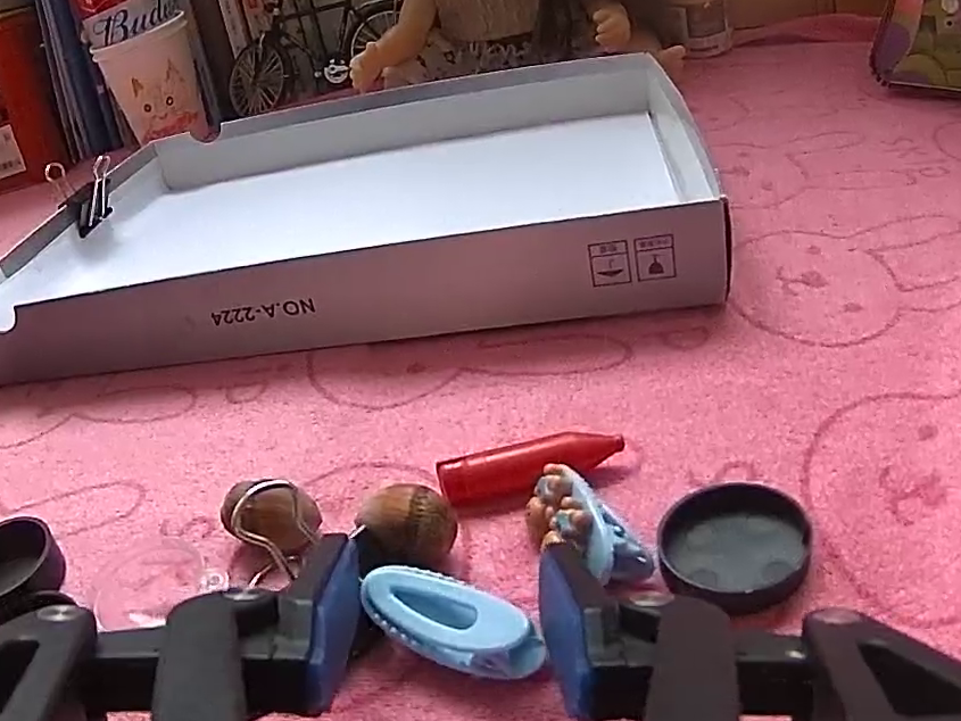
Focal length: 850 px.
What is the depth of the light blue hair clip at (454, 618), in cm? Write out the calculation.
True size ≈ 1.6 cm
Opposite edges: (436, 663), (468, 586)
Size in the image = √((468 − 436)² + (663 − 586)²) = 83 px
Distance from the camera = focal length × true size ÷ size in the image = 850 × 1.6 ÷ 83 = 16.4 cm
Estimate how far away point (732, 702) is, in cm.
7.1
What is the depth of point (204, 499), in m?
0.227
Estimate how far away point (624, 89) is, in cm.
44.1
